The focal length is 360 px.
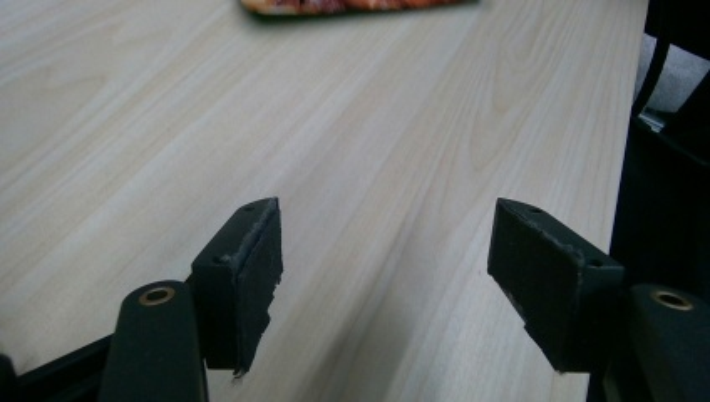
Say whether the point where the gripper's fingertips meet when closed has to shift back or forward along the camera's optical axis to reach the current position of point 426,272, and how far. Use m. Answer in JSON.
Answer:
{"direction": "forward", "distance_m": 0.031}

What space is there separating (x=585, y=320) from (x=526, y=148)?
133 millimetres

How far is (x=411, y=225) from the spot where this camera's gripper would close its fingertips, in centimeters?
4.2

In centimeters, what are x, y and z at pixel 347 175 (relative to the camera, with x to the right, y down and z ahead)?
(-0.3, -1.2, 16.0)

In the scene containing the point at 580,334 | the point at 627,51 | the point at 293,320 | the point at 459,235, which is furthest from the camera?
the point at 627,51

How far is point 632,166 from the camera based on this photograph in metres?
0.277

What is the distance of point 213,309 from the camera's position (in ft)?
0.224

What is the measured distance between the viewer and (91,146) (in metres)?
0.148

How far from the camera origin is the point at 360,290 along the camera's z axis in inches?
5.39

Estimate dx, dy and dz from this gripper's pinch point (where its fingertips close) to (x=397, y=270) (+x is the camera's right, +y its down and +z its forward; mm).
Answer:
(7, 20, 29)

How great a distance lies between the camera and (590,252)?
7.0 cm

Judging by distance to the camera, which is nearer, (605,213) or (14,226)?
(14,226)

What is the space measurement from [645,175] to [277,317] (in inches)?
11.57

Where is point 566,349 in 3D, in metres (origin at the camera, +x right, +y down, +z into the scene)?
(0.040, 0.028, 0.069)

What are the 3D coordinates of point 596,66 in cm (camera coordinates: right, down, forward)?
(15.1, -8.4, 22.5)

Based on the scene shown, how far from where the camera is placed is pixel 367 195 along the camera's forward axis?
0.157 metres

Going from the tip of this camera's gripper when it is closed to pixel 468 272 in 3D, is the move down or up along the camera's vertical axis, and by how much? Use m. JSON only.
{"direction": "down", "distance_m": 0.021}

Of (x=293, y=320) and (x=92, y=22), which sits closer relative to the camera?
(x=293, y=320)

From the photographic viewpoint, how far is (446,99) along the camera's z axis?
19.1 centimetres

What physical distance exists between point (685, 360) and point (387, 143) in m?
0.135

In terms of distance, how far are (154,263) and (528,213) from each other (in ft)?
0.404

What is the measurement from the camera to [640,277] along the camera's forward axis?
230mm

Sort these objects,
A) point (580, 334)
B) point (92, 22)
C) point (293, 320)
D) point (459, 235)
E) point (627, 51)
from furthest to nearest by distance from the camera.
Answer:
point (627, 51) > point (92, 22) > point (459, 235) > point (293, 320) > point (580, 334)

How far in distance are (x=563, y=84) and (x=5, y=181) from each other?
0.271 meters

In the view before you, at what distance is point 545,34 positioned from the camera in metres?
0.233

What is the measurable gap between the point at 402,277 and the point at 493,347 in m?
0.042
